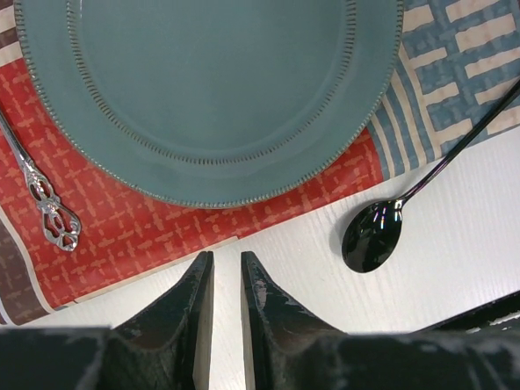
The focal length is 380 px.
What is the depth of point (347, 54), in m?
0.229
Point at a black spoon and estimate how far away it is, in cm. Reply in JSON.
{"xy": [374, 230], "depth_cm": 25.9}
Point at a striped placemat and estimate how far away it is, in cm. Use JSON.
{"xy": [473, 39], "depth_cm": 23.8}
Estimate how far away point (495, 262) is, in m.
0.283
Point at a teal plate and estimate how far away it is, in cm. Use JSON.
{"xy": [211, 96], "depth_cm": 23.7}
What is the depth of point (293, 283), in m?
0.278
